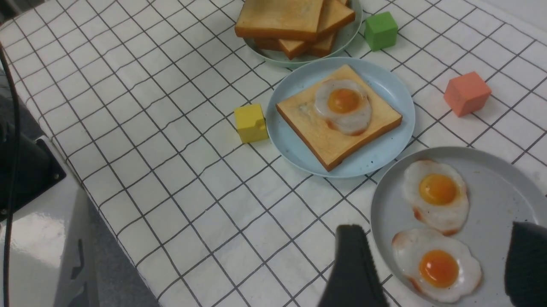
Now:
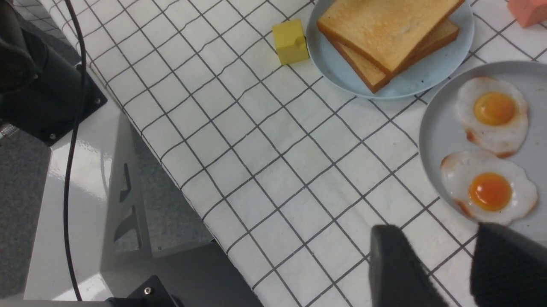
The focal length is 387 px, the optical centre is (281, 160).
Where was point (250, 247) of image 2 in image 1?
out of view
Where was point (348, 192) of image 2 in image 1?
[306, 269]
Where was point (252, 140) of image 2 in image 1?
[211, 216]
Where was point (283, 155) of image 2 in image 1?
[242, 231]
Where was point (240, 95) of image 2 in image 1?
[202, 171]
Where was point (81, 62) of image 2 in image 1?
[42, 136]
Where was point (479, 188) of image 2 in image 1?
[429, 265]
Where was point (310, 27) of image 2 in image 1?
[270, 109]
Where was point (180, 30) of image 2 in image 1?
[145, 109]
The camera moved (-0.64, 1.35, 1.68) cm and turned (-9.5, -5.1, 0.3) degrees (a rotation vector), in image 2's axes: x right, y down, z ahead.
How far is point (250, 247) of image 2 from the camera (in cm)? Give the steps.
Same point in image 1: out of view, so can't triangulate
Estimated depth ~ 41.5 cm
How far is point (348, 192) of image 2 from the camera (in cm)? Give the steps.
Same point in image 1: (306, 269)
Lens distortion: small
With the camera's turn undone = (306, 269) rotated by (9.5, 5.1, -0.3) degrees = (340, 203)
Shift in y = 203 - 192 = 11 px
Pixels from centre = 203 - 160 = 43 px
Depth = (focal length * move down - pixels from centre * move ahead) / shift = (387 * 1.35 - 43 * 1.68) / 11 = (522.45 - 72.24) / 11 = 450.21 / 11 = 40.9 cm
